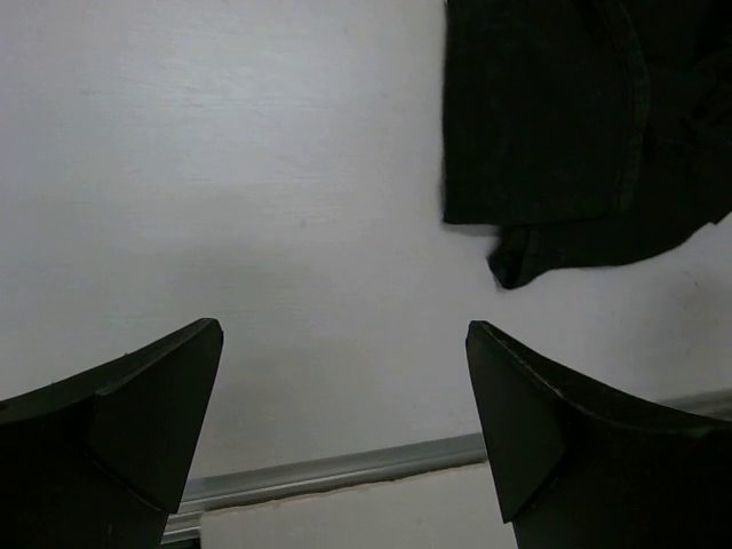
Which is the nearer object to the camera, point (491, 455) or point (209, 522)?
point (491, 455)

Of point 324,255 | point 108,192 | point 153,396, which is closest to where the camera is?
point 153,396

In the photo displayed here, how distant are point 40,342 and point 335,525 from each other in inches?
10.97

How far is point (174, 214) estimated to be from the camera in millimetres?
322

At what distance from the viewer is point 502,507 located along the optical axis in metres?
0.114

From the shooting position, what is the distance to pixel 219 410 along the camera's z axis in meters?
0.354

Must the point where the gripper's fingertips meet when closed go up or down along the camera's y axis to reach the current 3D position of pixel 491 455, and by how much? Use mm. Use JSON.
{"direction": "down", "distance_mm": 32}

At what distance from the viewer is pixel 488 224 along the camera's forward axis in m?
0.368

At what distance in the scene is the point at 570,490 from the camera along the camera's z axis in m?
0.076

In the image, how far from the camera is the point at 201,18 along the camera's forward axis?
1.007 ft

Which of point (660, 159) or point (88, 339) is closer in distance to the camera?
point (88, 339)

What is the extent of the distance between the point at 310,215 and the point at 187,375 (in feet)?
0.783

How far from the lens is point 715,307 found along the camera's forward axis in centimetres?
49.4

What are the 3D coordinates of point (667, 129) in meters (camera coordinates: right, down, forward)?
(0.279, -0.134, 0.400)

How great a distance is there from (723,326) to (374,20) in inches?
19.72

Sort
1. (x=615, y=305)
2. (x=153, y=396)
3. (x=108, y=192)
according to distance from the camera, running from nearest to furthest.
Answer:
1. (x=153, y=396)
2. (x=108, y=192)
3. (x=615, y=305)

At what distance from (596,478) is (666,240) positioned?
455mm

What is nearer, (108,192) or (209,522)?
(108,192)

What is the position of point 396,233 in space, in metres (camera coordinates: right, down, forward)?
(0.032, -0.037, 0.371)

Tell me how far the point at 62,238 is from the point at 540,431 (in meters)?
0.326

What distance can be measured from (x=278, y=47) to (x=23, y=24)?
6.27 inches

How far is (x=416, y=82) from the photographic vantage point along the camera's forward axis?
35.7 centimetres

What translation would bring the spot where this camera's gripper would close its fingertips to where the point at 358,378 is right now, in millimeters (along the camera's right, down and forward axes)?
(6, 68, 234)

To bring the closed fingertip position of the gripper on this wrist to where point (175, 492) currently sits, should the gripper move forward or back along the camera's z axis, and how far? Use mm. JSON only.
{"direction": "back", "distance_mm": 33}

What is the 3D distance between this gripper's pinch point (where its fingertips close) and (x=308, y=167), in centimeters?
22.1

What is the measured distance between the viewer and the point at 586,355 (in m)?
0.450

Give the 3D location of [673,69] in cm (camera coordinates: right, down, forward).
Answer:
(28.1, -18.6, 39.5)
